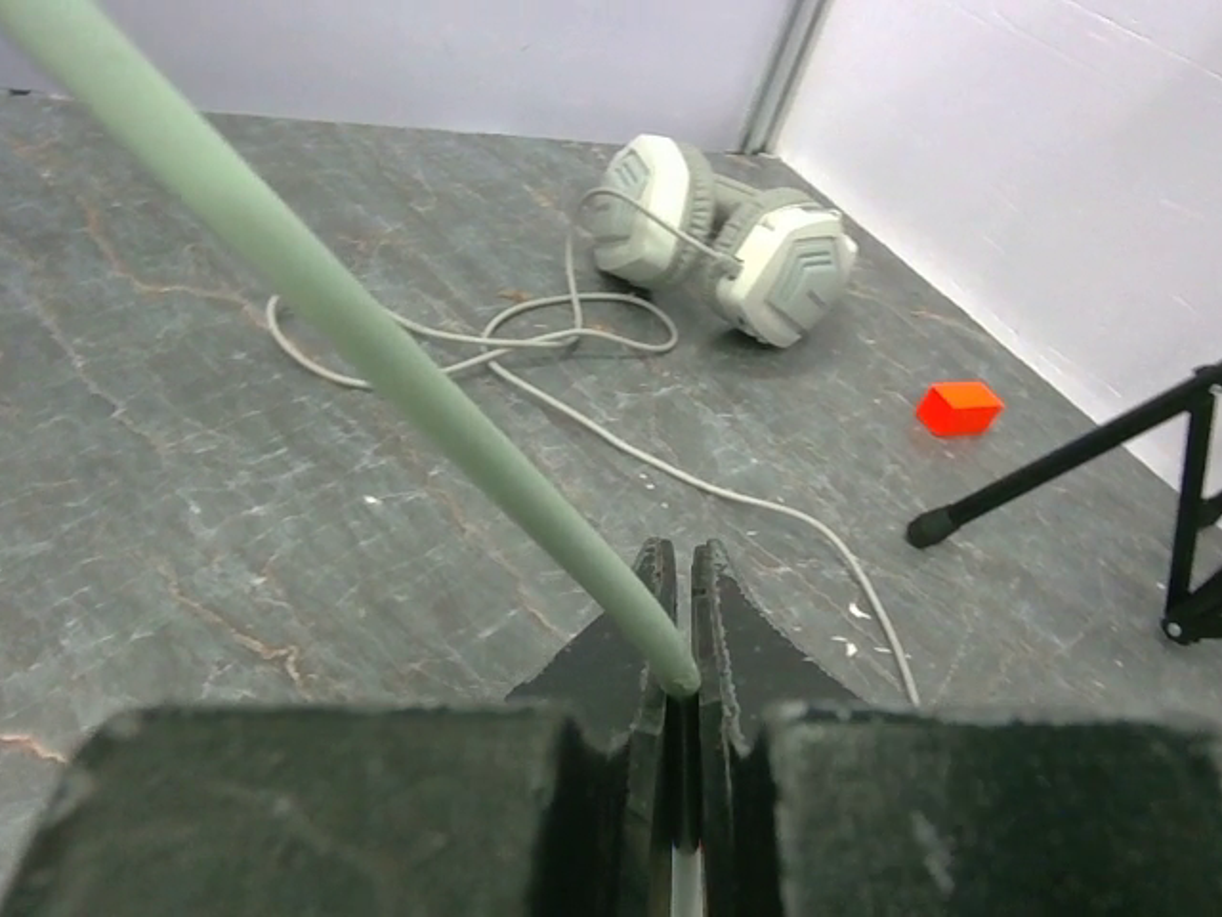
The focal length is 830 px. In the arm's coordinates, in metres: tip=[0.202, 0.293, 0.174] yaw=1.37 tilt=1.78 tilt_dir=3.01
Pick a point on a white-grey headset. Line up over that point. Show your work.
White-grey headset: pixel (732, 222)
Spot straight below the gripper: below the image
Offset right in the image ≈ 0.051 m
Offset up in the image ≈ 0.361 m
Image right, in the arm's axes = (cos(yaw), sin(yaw)) = (cos(1.37), sin(1.37)) = (0.199, 0.980)
Image up, in the arm's axes = (-sin(yaw), cos(yaw)) = (-0.980, 0.199)
Move = offset right × image right + offset up × image up = 0.051 × (0.199, 0.980) + 0.361 × (-0.980, 0.199) = (-0.344, 0.122) m
Target = tip + move = (0.202, 0.293) + (-0.344, 0.122) = (-0.142, 0.415) m
Length of the move = √((-0.344)² + 0.122²) = 0.365 m
Lined up already (within 0.02 m)? 0.365 ≥ 0.02, so no
